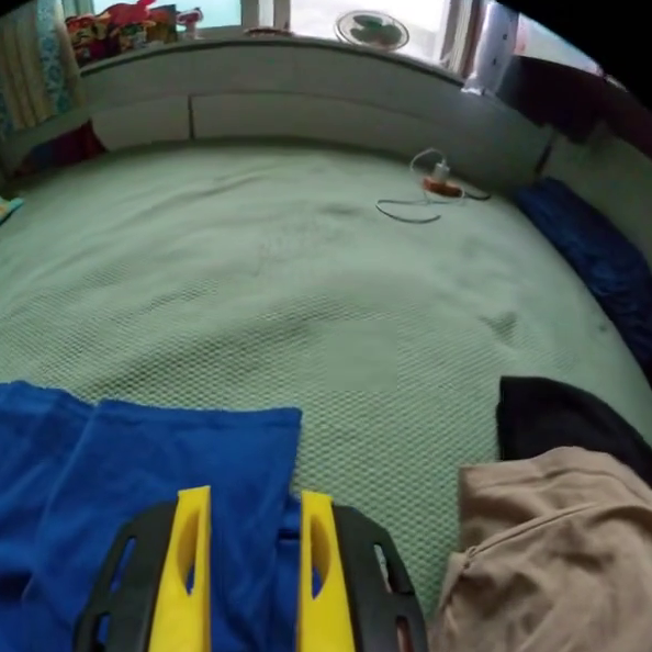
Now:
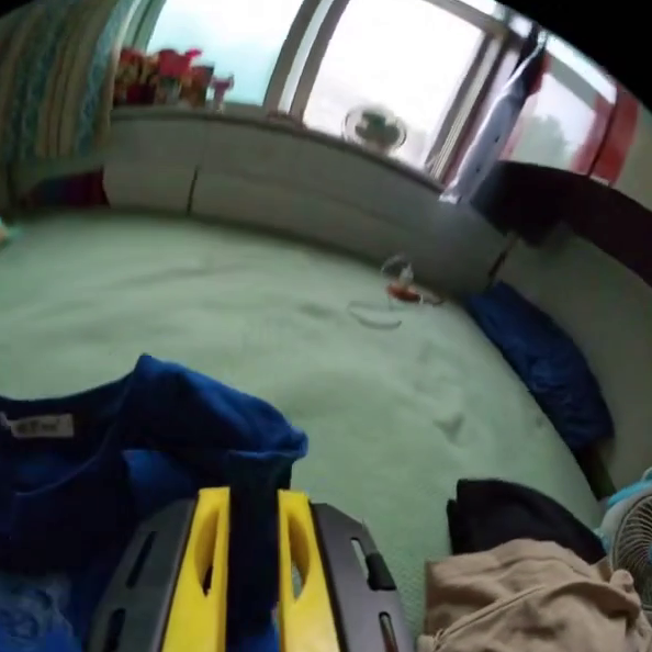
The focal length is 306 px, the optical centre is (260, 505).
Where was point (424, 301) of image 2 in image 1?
[466, 195]
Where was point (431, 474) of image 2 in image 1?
[478, 375]
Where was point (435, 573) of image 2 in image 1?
[468, 481]
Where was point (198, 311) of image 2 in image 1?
[209, 231]
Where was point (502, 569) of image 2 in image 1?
[544, 480]
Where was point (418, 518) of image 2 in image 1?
[461, 423]
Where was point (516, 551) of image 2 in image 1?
[562, 461]
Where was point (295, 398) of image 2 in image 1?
[320, 301]
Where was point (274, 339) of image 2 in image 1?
[294, 245]
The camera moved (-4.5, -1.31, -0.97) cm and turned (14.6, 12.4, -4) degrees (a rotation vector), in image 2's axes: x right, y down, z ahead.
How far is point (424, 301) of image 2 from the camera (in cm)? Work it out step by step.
Match in image 1: (466, 195)
Lens distortion: too large to triangulate
Depth by eye ~ 101.5 cm
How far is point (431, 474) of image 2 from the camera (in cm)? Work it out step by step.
Match in image 1: (478, 375)
Lens distortion: too large to triangulate
Depth by eye ~ 44.6 cm
